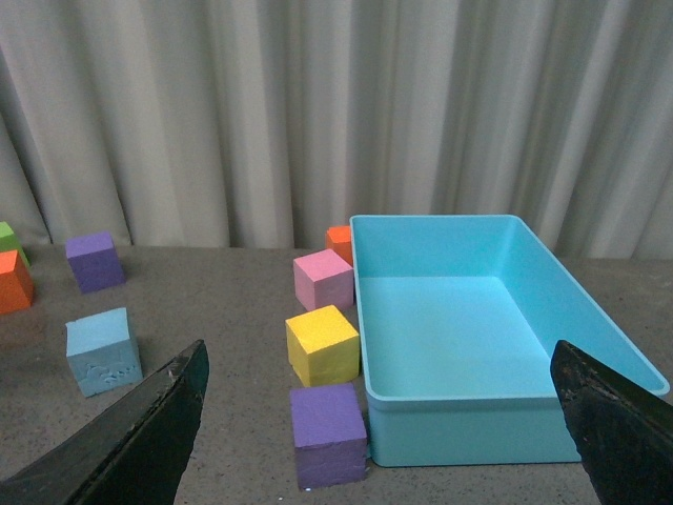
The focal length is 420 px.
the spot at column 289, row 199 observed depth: 701mm
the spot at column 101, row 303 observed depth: 586mm
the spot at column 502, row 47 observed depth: 602mm
